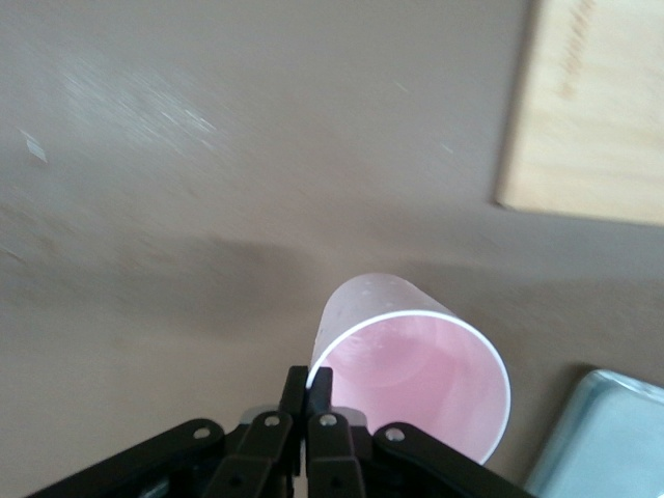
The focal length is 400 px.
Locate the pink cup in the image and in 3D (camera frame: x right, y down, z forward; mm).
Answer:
(414, 379), at (40, 63, 201)

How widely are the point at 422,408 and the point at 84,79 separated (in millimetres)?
302

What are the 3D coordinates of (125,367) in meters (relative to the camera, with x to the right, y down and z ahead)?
(-0.171, 0.093, 0.325)

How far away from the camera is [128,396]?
33.0 cm

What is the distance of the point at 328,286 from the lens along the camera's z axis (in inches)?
12.77

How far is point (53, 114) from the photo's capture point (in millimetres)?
280

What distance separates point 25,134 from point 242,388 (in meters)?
0.249

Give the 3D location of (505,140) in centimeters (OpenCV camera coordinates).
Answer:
(13.2, -8.7, 31.0)

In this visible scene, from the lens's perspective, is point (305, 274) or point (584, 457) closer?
point (305, 274)

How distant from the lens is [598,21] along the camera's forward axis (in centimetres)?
28.6

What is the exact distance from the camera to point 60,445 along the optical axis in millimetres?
335

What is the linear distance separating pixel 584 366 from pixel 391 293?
28.7 cm

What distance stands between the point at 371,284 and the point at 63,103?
252 millimetres

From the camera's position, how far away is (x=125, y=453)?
0.331 ft

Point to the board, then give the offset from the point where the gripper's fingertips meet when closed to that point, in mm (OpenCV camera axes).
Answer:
[590,114], offset (203, -167, 136)

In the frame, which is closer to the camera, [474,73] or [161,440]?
[161,440]

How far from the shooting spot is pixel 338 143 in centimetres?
30.0

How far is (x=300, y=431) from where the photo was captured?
5.05 inches

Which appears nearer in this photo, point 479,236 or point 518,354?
point 479,236
